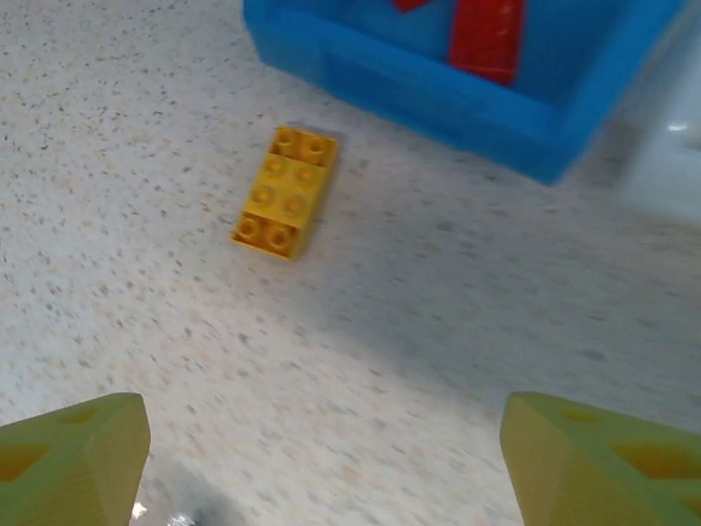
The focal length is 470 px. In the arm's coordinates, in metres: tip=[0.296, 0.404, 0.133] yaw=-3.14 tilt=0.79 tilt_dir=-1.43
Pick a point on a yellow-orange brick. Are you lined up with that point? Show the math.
Yellow-orange brick: pixel (286, 191)
Spot straight below the gripper: (362, 406)
Error right in the picture ≈ -0.031 m
Error up in the picture ≈ 0.096 m
Picture right, in the arm's axes = (cos(yaw), sin(yaw)) = (cos(-3.14), sin(-3.14)) = (-1.000, -0.002)
Picture up, in the arm's axes = (-sin(yaw), cos(yaw)) = (0.002, -1.000)
Move = error right × picture right + error up × picture up = -0.031 × (-1.000, -0.002) + 0.096 × (0.002, -1.000) = (0.031, -0.096) m
New position = tip + move = (0.296, 0.404) + (0.031, -0.096) = (0.327, 0.308) m
Distance to move = √(0.031² + (-0.096)²) = 0.101 m
Lined up (within 0.02 m)? 0.101 ≥ 0.02, so no
